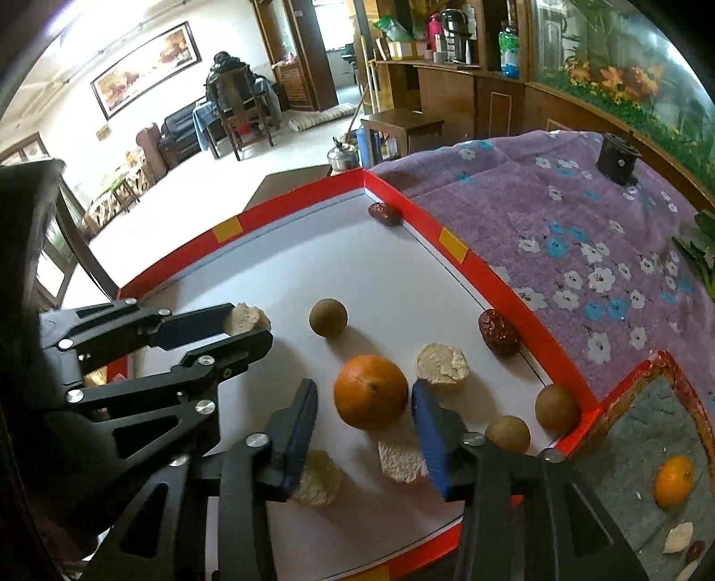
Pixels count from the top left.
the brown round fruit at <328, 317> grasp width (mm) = 21
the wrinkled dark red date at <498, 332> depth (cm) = 13.7
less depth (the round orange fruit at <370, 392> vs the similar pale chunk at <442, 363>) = round orange fruit
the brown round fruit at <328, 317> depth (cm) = 14.4
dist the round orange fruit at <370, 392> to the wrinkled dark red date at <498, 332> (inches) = 3.2
